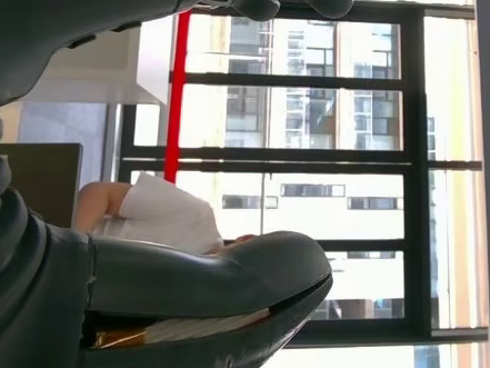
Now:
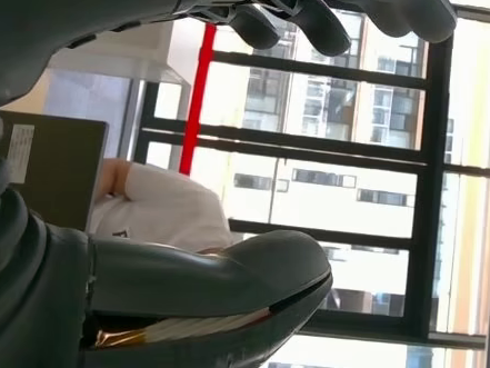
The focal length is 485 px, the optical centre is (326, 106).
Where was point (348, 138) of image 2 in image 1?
[332, 147]
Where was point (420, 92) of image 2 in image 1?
[398, 94]
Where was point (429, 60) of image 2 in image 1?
[403, 62]
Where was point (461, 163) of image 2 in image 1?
[445, 159]
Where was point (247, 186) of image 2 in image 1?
[236, 206]
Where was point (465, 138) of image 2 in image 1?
[446, 135]
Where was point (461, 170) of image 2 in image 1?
[446, 166]
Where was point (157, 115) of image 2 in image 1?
[136, 143]
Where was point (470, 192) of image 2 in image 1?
[457, 187]
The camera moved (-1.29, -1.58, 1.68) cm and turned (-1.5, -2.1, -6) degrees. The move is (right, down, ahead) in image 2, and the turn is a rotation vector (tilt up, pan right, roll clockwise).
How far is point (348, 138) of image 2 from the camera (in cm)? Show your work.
In image 1: (332, 147)
Lens distortion: small
Corrected for the turn = (332, 147) rotated by (1.5, 2.1, 6) degrees = (346, 136)
Disparity in x = 346 - 348 = -2 px, too small to triangulate
Depth ≈ 329.2 cm
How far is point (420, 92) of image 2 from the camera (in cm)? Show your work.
In image 1: (398, 94)
Lens distortion: small
Corrected for the turn = (398, 94) rotated by (1.5, 2.1, 6) degrees = (418, 90)
Disparity in x = 418 - 420 = -2 px, too small to triangulate
Depth ≈ 333.3 cm
